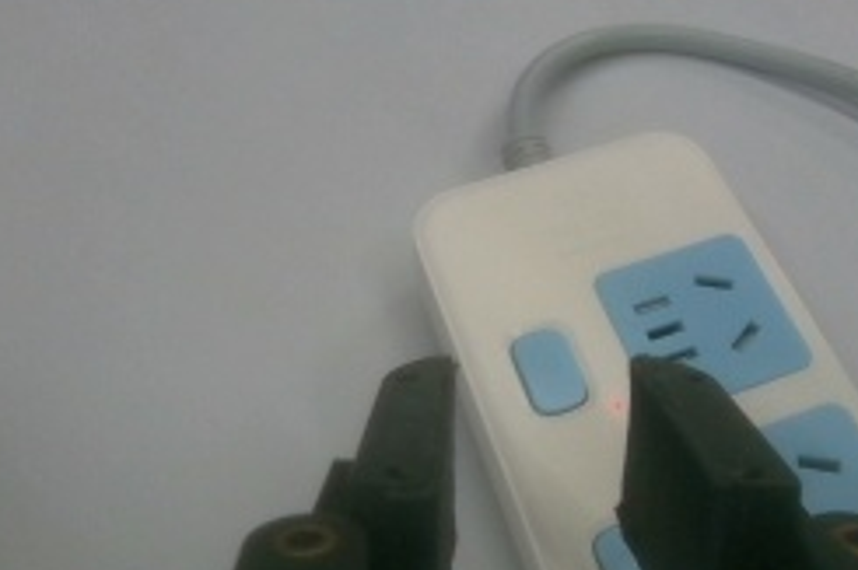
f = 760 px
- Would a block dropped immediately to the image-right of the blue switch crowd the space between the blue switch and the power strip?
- Yes.
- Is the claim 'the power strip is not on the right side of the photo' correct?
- No.
